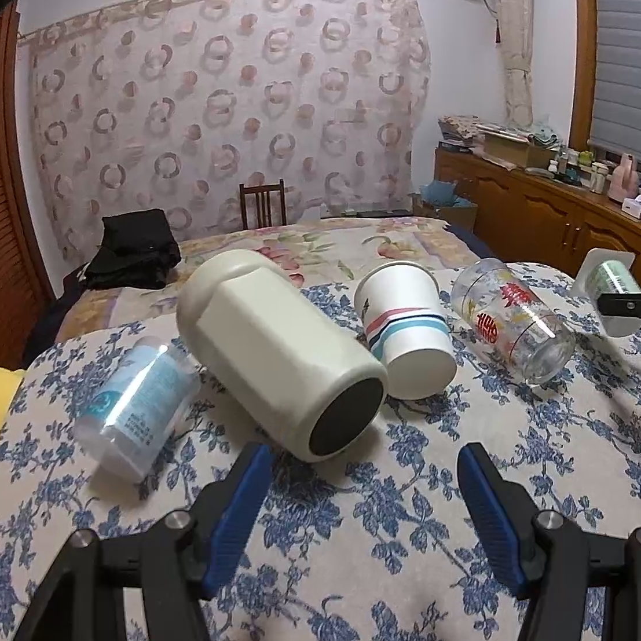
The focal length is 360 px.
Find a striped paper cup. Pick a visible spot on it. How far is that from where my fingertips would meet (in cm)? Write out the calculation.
Where the fingertips would meet: at (365, 450), depth ≈ 13.1 cm
Striped paper cup: at (406, 337), depth ≈ 21.7 cm
Forward = object depth - fingertip depth = 21.7 - 13.1 = 8.6 cm
Right of the fingertips ≈ 2.5 cm
Down from the fingertips ≈ -4.7 cm
Total distance = √(forward² + right² + down²) = √(8.6² + 2.5² + (-4.7)²) = 10.1 cm
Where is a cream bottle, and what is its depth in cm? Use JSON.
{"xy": [276, 355], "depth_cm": 17.3}
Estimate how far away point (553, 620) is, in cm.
4.4
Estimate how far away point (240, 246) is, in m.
1.14
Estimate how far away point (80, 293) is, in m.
0.81
